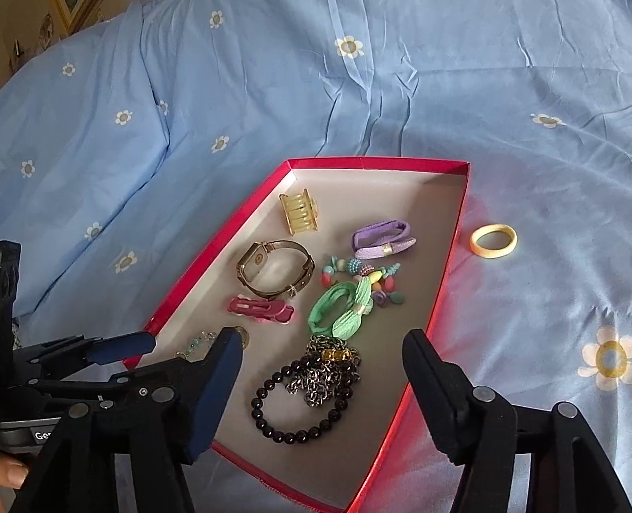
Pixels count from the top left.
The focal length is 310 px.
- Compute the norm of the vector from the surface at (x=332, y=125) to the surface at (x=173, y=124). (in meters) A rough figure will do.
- 0.48 meters
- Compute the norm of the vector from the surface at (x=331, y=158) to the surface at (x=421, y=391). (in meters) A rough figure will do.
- 0.29 meters
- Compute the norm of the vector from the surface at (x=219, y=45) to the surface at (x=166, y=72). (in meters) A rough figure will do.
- 0.21 meters
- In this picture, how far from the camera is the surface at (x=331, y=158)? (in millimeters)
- 329 millimeters
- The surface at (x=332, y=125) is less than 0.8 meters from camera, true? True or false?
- true
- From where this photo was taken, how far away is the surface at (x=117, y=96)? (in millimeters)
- 644 millimeters
